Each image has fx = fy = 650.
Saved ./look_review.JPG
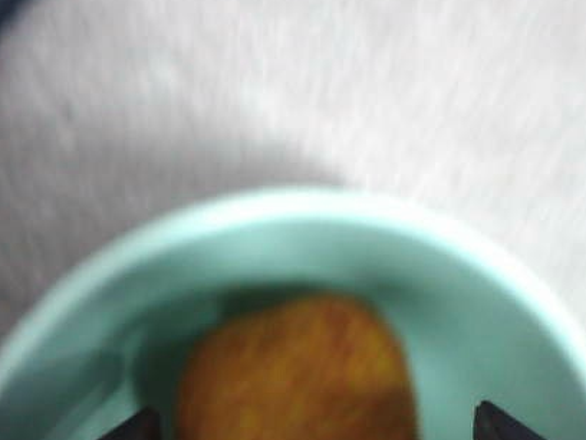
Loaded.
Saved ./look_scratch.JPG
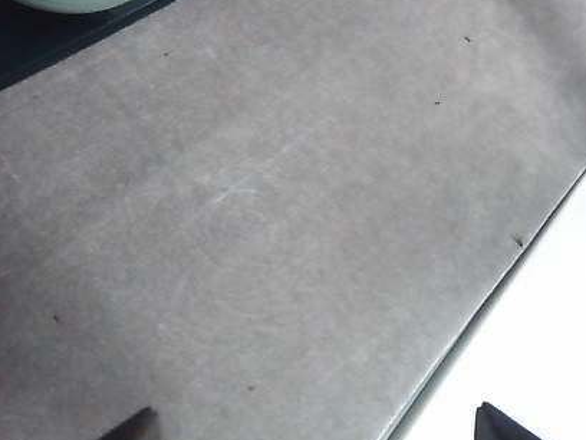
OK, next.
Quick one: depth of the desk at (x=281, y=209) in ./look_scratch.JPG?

14.0 inches

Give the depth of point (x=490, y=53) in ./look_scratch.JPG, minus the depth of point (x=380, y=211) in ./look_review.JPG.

14.7 inches

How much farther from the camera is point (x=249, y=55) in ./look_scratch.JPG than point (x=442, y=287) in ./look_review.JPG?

10.5 inches

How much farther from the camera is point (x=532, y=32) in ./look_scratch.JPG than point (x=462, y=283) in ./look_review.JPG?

15.5 inches

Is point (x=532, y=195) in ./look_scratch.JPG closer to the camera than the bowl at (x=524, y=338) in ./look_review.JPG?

No

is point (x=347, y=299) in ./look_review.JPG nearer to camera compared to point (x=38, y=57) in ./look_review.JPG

Yes

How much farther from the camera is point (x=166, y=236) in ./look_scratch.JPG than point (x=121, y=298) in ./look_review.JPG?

8.2 inches

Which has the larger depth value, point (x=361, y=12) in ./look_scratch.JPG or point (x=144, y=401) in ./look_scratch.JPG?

Point (x=361, y=12) in ./look_scratch.JPG

